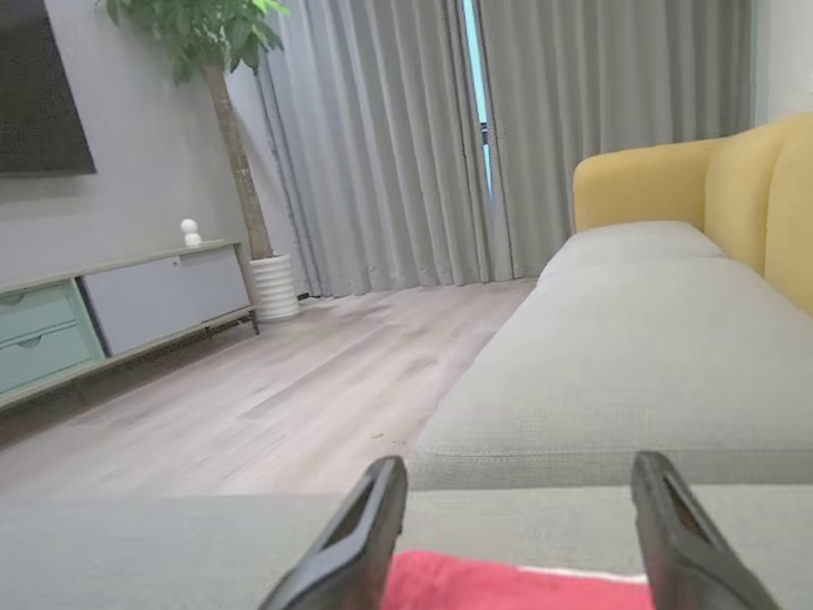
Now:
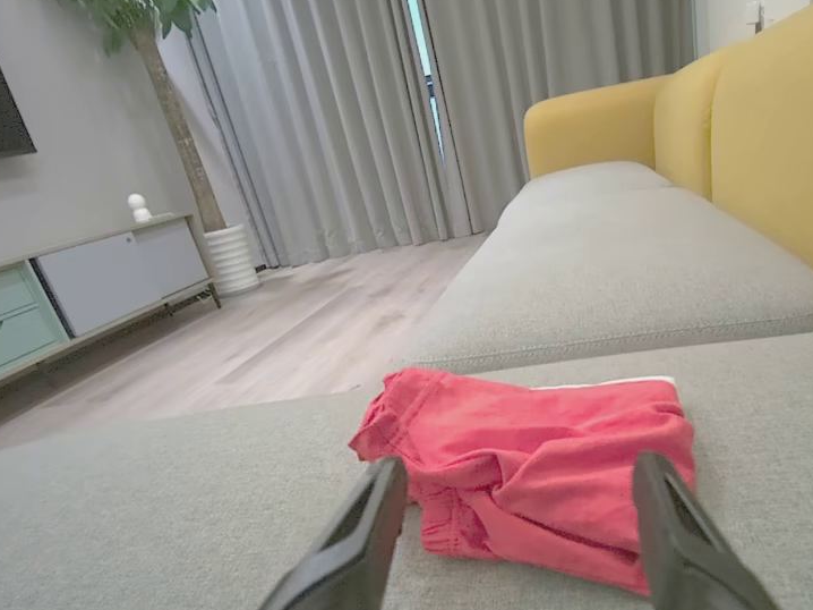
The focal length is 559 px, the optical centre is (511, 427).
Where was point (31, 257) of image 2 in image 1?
[77, 276]
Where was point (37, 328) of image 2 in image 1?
[75, 345]
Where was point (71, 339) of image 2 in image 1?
[107, 358]
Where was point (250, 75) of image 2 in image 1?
[312, 112]
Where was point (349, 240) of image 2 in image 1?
[392, 276]
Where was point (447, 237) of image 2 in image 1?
[489, 280]
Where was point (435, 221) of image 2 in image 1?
[478, 263]
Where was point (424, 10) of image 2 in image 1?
[484, 61]
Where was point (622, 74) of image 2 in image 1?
[676, 130]
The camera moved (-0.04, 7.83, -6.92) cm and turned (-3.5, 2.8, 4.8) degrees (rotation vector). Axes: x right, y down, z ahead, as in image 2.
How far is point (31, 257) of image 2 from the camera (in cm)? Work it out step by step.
Same point in image 1: (77, 276)
Lens distortion: too large to triangulate
Depth by eye ≈ 195.2 cm
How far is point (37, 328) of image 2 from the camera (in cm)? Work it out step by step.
Same point in image 1: (75, 345)
Lens distortion: too large to triangulate
Depth by eye ≈ 198.0 cm
